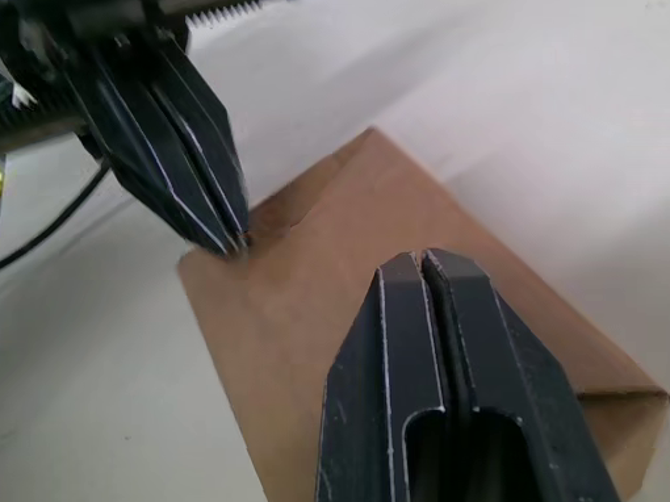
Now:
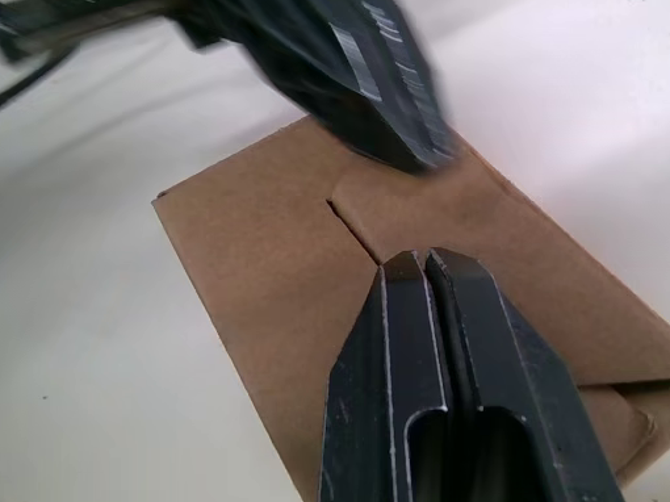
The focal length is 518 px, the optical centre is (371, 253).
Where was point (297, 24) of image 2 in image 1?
moved
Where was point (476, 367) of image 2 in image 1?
on the gripper
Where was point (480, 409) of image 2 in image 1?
on the gripper
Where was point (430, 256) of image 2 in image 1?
on the gripper
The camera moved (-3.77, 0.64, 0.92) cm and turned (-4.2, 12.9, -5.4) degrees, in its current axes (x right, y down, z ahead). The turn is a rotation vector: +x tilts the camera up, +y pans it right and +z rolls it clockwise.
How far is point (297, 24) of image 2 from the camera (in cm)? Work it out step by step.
In image 1: it moved, so can't triangulate
Depth by eye ≈ 10.3 cm
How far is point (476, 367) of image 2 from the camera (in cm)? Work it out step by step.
In image 1: it moves with the camera, so can't triangulate
Depth by eye ≈ 6.4 cm
